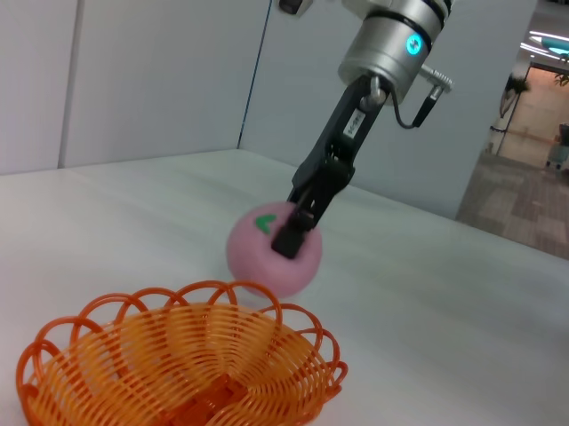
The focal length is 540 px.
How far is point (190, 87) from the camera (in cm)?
70.5
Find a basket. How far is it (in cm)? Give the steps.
Location: (179, 364)
Opposite edges: (22, 353), (340, 353)
Span in the image = 340 - 22 = 318 px
Real span ≈ 15.9 cm
Distance = focal length * real span / span in the image = 540 * 15.9 / 318 = 27.0 cm
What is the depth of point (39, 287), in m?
0.347
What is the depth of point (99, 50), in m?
0.555
